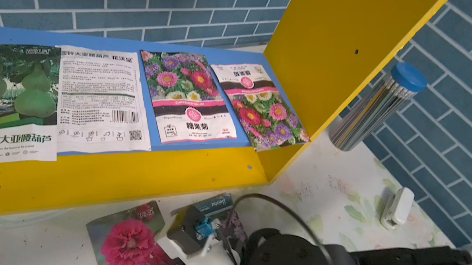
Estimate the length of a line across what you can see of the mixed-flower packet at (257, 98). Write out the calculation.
Actual size ≈ 16.3 cm
Endpoints: (239, 64), (283, 146)
Size in pixels = sqrt((283 - 239)^2 + (146 - 64)^2) = 93 px
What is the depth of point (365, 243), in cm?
53.0
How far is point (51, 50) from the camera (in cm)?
36.3
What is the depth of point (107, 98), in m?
0.347
